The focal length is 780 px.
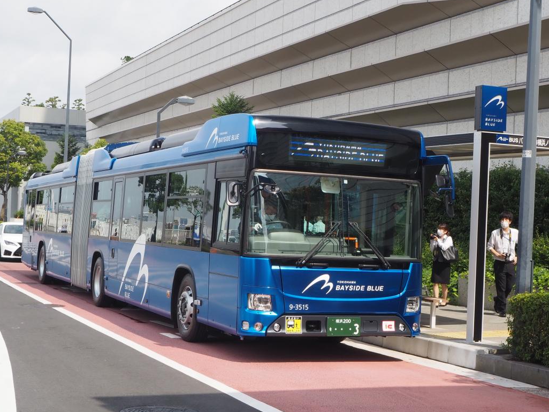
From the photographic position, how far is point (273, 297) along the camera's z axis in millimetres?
9443

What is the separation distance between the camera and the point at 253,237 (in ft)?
31.3

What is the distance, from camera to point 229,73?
42774 millimetres

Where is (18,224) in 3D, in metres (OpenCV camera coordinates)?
(-10.20, 0.74, 31.23)

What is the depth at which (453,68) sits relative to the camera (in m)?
26.2

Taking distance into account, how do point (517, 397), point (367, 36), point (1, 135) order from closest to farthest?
point (517, 397), point (367, 36), point (1, 135)

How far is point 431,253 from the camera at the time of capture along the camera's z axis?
19.5m

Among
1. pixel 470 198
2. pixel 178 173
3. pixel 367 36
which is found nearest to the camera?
pixel 178 173

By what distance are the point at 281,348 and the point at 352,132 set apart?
10.9 ft

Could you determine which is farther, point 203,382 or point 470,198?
point 470,198

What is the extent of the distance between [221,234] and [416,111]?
18851 millimetres

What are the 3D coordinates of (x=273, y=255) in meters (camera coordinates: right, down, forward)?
(-0.01, 0.60, 9.49)

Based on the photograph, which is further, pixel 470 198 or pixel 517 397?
pixel 470 198

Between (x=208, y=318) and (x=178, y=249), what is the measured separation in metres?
1.53

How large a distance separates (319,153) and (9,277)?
596 inches

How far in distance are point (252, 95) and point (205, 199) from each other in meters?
30.0

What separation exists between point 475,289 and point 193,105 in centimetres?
3826

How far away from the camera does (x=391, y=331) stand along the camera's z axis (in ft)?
32.9

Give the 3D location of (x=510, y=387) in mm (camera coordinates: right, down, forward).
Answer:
(2653, 2039, 8692)

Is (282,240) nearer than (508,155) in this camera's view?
Yes

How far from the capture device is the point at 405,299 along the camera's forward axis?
33.3ft

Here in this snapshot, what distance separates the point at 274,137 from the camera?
9.75 metres

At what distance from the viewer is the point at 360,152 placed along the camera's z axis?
1006 centimetres
